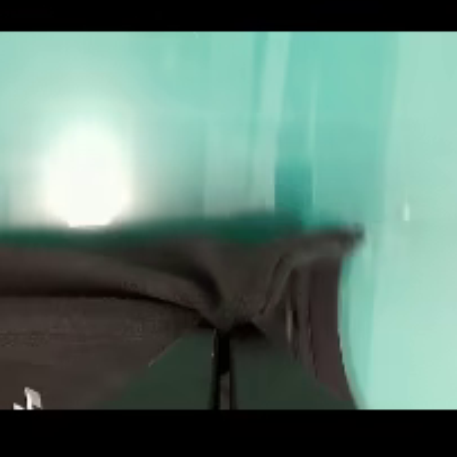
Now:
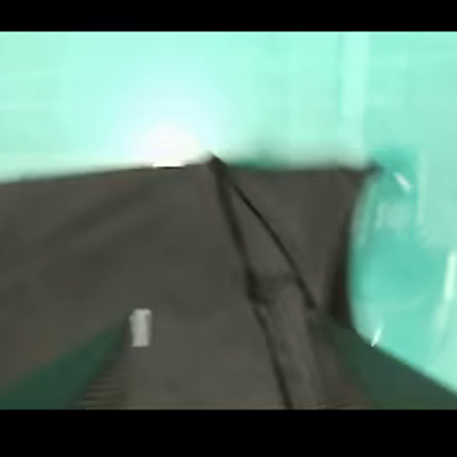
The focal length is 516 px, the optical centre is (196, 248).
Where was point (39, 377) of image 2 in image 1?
on the gripper
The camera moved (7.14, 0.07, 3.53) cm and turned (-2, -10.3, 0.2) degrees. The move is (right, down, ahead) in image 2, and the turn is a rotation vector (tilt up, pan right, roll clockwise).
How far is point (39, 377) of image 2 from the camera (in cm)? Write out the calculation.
In image 1: it moves with the camera, so can't triangulate
Depth by eye: about 12.0 cm
